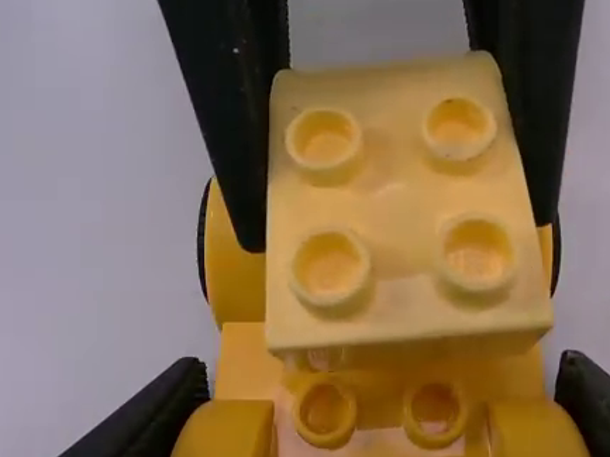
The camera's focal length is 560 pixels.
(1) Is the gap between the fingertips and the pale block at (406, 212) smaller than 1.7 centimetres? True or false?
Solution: False
